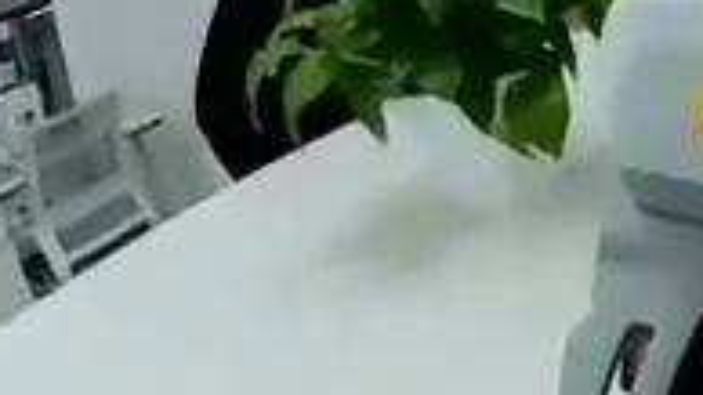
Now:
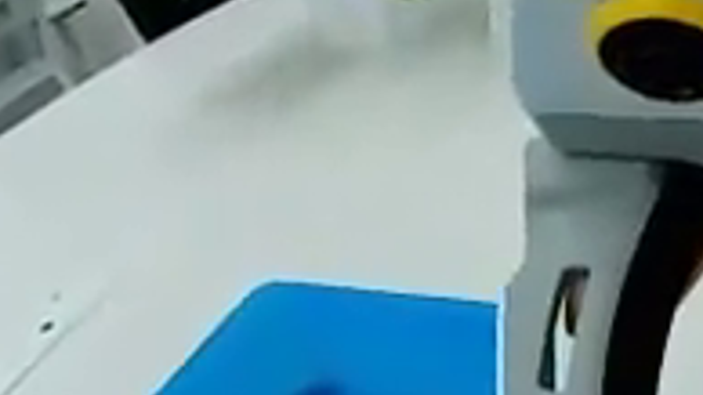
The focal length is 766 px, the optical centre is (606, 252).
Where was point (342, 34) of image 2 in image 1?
[461, 190]
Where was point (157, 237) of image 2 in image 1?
out of view
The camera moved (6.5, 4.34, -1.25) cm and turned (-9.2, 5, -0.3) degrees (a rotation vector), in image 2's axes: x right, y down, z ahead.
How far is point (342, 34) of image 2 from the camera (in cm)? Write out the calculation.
Same point in image 1: (461, 190)
Lens distortion: too large to triangulate
Depth ≈ 77.4 cm
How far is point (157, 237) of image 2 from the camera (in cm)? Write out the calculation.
Same point in image 1: out of view, so can't triangulate
Depth ≈ 44.9 cm
